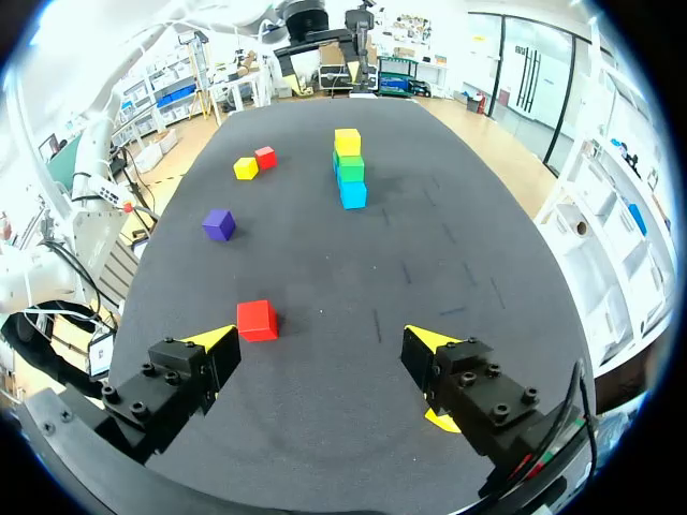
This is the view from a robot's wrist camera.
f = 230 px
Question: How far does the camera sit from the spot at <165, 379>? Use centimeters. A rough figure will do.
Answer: Estimated at 5 cm.

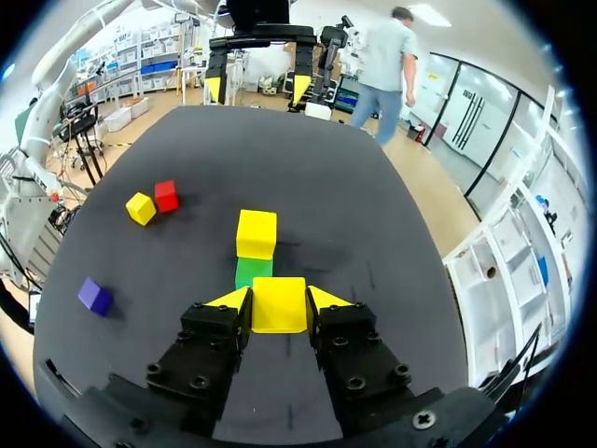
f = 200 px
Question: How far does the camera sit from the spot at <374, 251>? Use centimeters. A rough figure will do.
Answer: Estimated at 27 cm.

